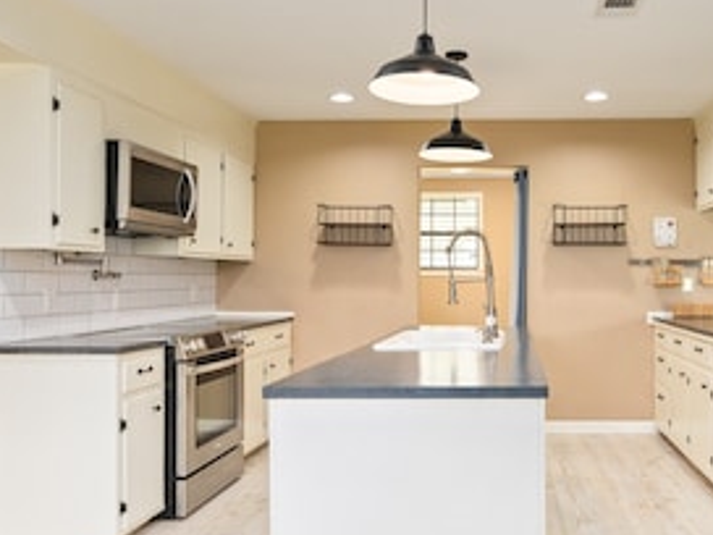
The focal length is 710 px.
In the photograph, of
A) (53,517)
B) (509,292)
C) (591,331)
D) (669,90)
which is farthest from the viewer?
(509,292)

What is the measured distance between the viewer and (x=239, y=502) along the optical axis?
3994 millimetres

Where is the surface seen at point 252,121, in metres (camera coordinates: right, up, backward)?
(-0.74, 1.13, -5.77)

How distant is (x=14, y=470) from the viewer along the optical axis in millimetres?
3421

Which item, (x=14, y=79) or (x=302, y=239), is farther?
(x=302, y=239)

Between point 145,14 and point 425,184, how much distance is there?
4476 millimetres

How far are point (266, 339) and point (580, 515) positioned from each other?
8.27 feet

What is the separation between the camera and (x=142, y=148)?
400 centimetres

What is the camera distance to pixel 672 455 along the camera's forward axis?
4.45 metres

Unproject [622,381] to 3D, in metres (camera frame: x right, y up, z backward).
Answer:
(2.06, -0.88, -5.12)

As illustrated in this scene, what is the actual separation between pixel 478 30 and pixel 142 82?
1.89m

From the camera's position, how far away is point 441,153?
366 cm

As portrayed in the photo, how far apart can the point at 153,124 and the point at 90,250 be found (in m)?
0.97

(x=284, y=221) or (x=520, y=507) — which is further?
(x=284, y=221)

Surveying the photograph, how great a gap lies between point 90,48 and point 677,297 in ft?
13.6

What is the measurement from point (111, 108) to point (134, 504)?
1964 mm

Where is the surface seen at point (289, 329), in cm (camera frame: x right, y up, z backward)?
(-45, -48, -559)

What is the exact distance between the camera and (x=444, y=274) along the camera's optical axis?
8331mm

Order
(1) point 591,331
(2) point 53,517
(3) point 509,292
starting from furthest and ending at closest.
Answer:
(3) point 509,292 → (1) point 591,331 → (2) point 53,517

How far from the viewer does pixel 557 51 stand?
373 centimetres

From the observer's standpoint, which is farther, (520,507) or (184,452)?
(184,452)

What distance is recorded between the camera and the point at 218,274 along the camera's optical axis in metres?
5.83

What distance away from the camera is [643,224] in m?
5.13
